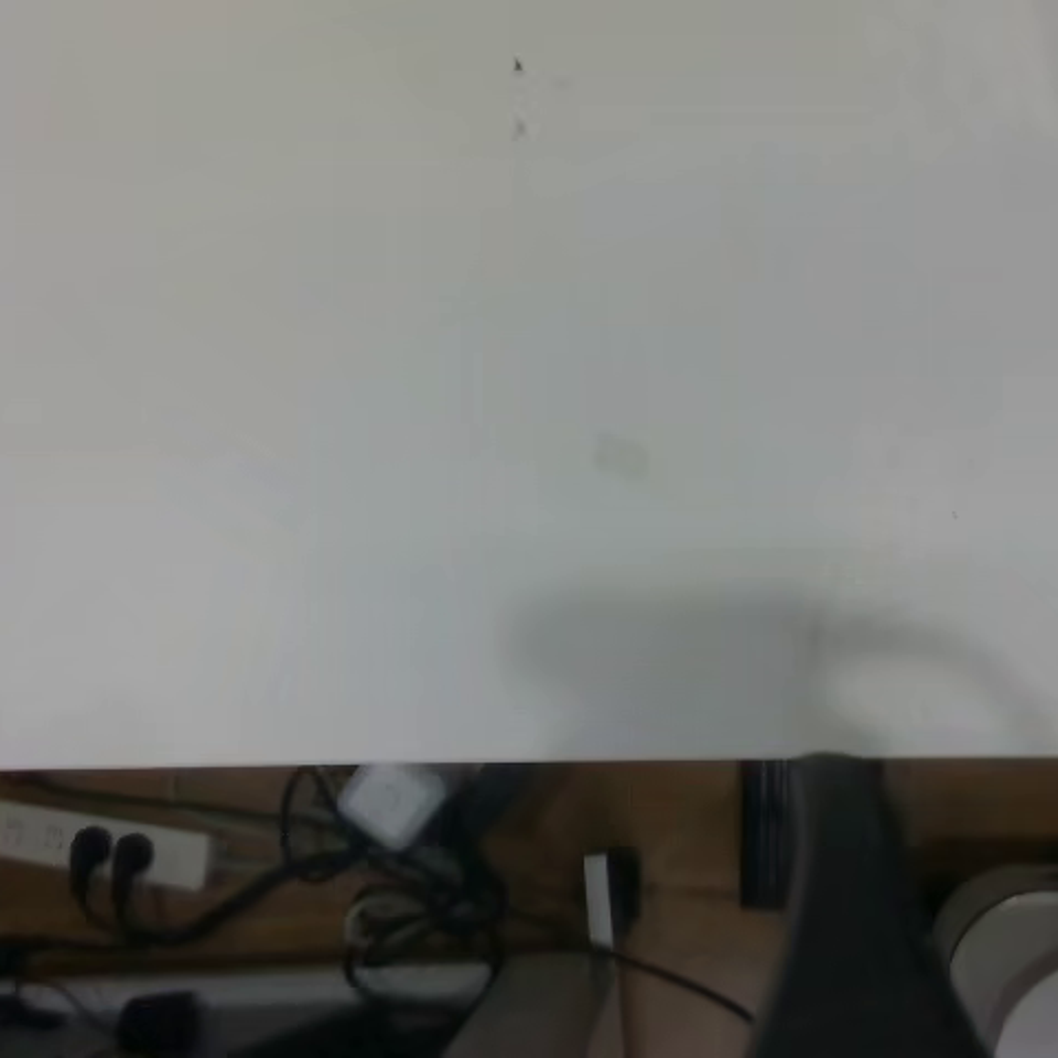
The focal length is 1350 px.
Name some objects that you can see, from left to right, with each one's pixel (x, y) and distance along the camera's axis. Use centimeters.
1. black power plug: [91, 847]; 132.3 cm
2. black power plug: [133, 856]; 131.4 cm
3. white power adapter: [391, 805]; 118.9 cm

